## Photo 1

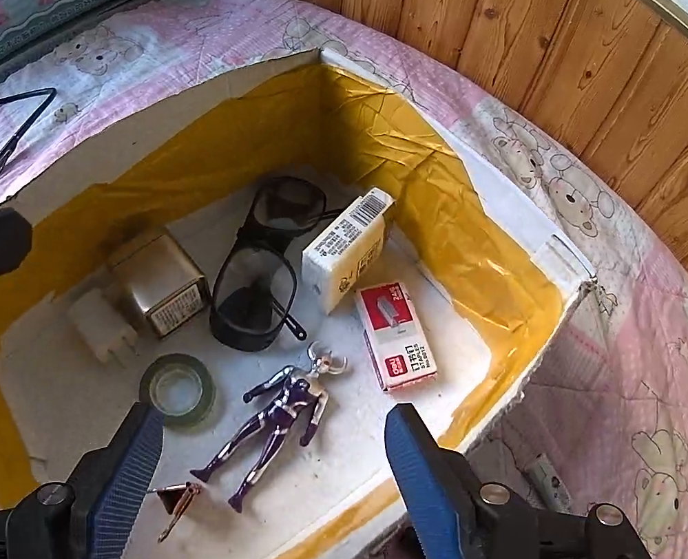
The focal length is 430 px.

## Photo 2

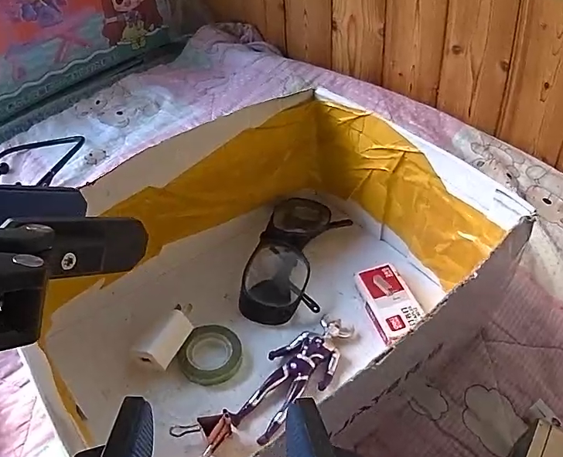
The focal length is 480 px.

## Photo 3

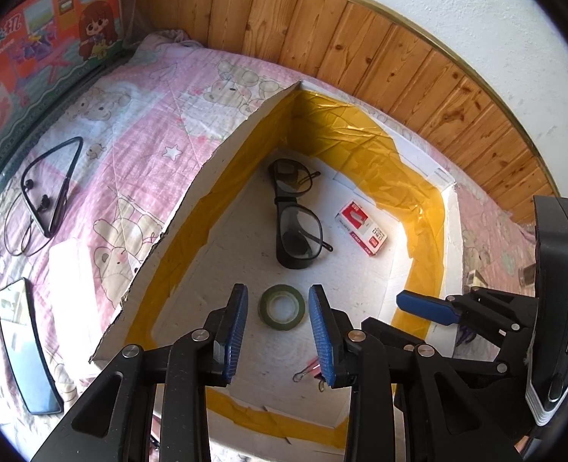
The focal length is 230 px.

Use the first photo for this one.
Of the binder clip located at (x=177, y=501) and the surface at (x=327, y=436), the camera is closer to the binder clip located at (x=177, y=501).
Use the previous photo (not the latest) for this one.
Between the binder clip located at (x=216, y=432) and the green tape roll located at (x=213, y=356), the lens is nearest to the binder clip.
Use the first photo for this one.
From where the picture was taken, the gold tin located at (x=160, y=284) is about 23.3 centimetres away.
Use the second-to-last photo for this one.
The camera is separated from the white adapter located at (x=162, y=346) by 32.4 centimetres.
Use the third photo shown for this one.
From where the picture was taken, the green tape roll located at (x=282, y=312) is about 23.1 centimetres away.
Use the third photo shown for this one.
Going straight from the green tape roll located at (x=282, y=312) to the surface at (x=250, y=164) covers 16.0 centimetres.
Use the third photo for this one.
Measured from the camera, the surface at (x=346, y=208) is 29.2 centimetres away.
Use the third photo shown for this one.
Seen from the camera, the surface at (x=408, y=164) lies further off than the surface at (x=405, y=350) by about 17.4 centimetres.
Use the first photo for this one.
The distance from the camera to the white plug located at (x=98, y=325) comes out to 24.0 centimetres.
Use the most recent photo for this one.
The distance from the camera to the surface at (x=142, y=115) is 28.9 centimetres.
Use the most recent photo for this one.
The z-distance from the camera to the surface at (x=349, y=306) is 25.8 centimetres.
